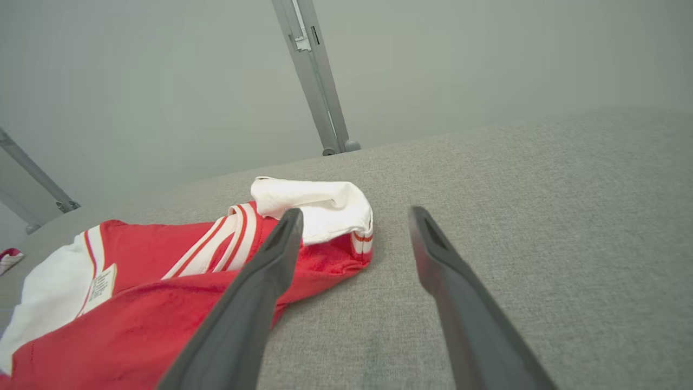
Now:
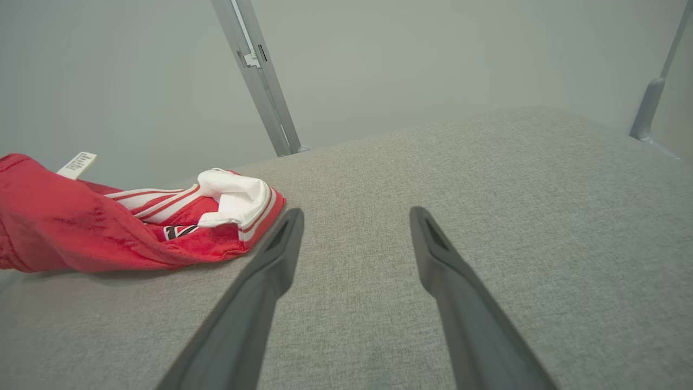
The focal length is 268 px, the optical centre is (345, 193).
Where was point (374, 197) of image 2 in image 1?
[465, 225]
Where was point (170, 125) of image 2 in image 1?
[217, 112]
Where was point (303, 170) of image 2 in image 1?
[365, 176]
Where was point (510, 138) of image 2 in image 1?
[639, 153]
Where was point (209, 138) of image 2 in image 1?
[255, 127]
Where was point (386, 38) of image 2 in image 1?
[457, 17]
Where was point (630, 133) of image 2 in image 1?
out of view
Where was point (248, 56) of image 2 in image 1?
[299, 39]
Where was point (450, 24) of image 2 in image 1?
[537, 0]
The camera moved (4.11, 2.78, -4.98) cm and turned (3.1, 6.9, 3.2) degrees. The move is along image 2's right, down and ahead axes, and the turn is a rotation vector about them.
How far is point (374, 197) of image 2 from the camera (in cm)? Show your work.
In image 1: (465, 225)
Lens distortion: small
Without the rotation = (465, 225) rotated by (-3.1, -6.9, -3.2) degrees = (431, 232)
Shift in x = 431 - 374 = 57 px
Pixels from centre = 431 - 345 = 86 px
Depth = (focal length * move right - pixels from centre * move ahead) / shift = (268 * 4.11 - 86 * (-4.98)) / 57 = (1101.48 - (-428.28)) / 57 = 1529.76 / 57 = 26.8 cm
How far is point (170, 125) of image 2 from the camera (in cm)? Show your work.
In image 1: (217, 112)
Lens distortion: small
Without the rotation = (217, 112) rotated by (-3.1, -6.9, -3.2) degrees = (173, 131)
Shift in y = 131 - 125 = 6 px, too small to triangulate
Depth by eye ~ 67.8 cm
